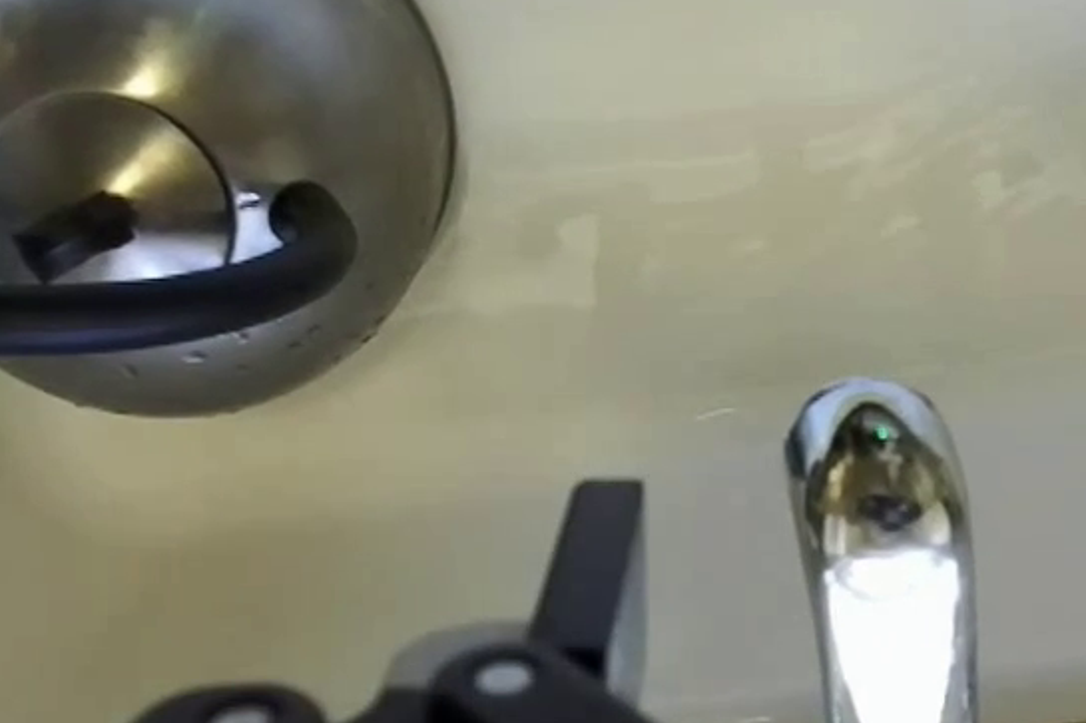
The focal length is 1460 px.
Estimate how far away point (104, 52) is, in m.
0.46
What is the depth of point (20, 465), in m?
0.60
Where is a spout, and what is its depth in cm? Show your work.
Position in the image: (873, 453)
Edge pixels: (817, 639), (973, 618)
Span in pixels = √((973 − 817)² + (639 − 618)²) = 157 px
True span ≈ 2.6 cm
Distance = focal length × true span ÷ span in pixels = 1460 × 2.6 ÷ 157 = 24.2 cm
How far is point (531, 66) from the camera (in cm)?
57.1
